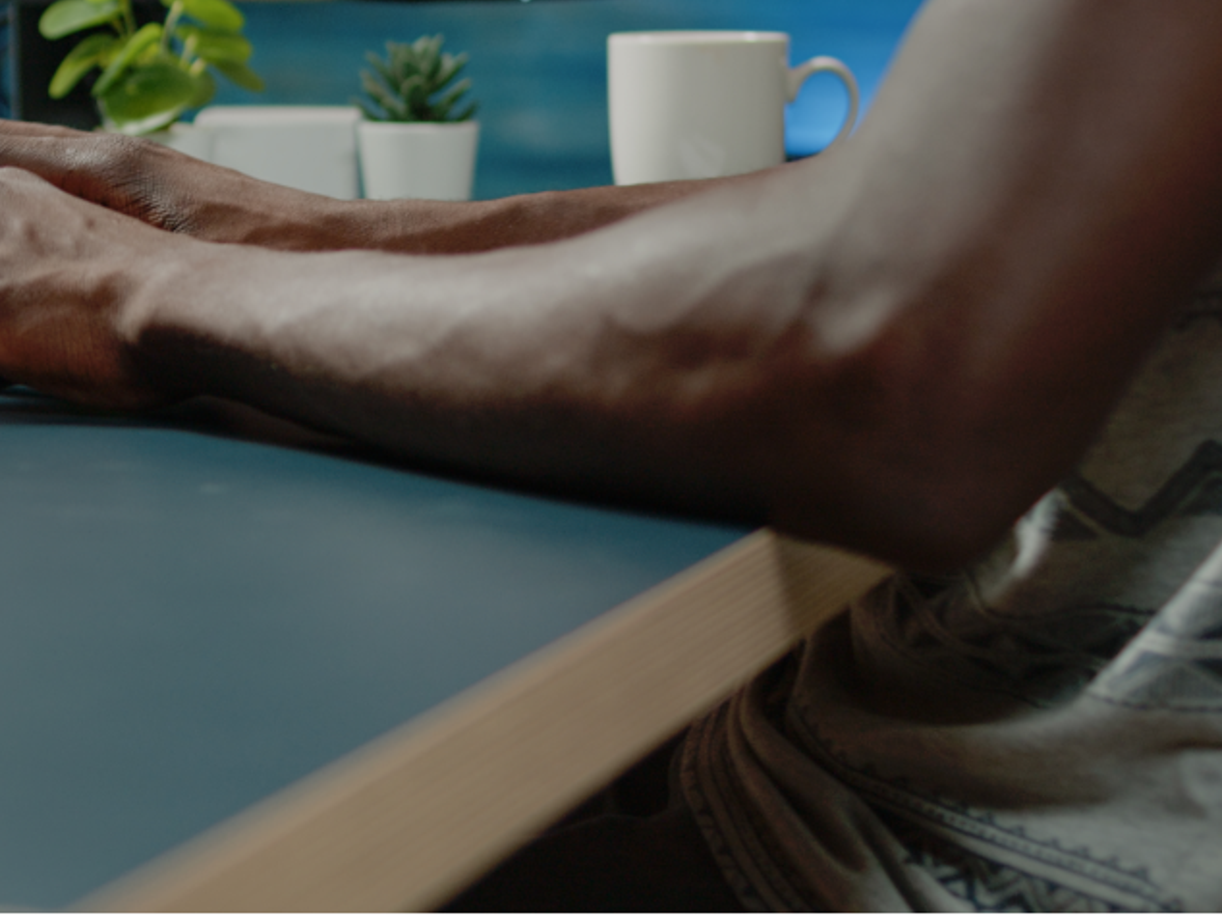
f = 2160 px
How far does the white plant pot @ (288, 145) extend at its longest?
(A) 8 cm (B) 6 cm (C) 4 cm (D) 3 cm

A

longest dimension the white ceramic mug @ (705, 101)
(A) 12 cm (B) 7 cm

A

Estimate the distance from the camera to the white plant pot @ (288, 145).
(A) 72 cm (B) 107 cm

B

